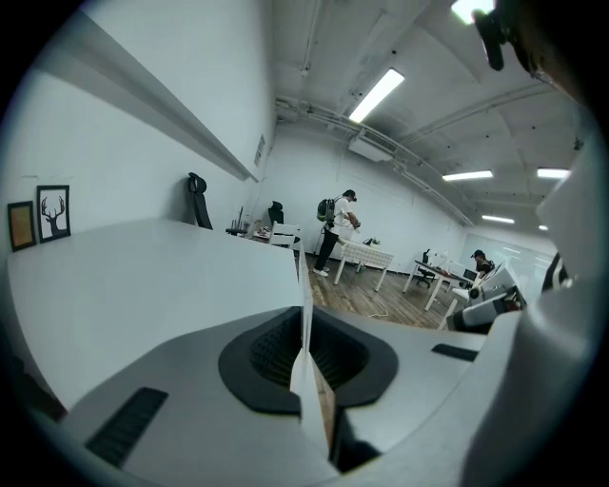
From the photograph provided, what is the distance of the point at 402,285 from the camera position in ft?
9.546

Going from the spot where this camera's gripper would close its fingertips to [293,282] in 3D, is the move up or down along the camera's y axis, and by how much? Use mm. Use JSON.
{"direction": "down", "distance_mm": 100}

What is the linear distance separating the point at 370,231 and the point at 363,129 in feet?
7.403

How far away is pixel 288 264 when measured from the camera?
0.677m

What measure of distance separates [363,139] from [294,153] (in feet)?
4.625

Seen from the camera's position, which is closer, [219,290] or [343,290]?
[219,290]

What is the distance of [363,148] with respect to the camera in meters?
2.543

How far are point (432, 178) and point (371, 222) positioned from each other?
2350mm

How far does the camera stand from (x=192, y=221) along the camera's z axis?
1.109 m

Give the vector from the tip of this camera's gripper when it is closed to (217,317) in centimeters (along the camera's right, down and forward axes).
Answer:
(-19.6, 11.4, 15.7)

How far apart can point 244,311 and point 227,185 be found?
1.801 meters

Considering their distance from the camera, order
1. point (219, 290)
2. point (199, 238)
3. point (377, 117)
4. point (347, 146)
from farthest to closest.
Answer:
point (347, 146) > point (377, 117) > point (199, 238) > point (219, 290)

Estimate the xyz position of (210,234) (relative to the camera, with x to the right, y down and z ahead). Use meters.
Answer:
(-0.541, -0.038, 0.758)

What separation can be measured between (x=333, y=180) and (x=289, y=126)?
1518 millimetres

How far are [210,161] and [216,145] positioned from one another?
17.2 cm

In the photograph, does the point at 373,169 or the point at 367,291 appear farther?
the point at 373,169

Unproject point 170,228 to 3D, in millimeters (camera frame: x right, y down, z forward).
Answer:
(-726, -67, 624)

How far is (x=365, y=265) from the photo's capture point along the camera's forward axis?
3552 mm

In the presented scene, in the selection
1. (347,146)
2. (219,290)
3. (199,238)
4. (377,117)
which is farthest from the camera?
(347,146)

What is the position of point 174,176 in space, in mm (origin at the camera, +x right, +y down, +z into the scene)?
(-899, -453, 756)

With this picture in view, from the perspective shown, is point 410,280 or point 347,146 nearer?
point 410,280

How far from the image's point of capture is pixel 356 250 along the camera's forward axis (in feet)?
6.976

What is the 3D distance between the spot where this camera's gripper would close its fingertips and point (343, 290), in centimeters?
219.9

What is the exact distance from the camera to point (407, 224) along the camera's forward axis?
3.459 metres

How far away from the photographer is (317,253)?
10.871ft

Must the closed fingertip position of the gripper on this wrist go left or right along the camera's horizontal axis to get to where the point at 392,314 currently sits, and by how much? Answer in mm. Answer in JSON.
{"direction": "right", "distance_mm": 1233}

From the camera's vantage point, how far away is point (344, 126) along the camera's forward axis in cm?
228.9
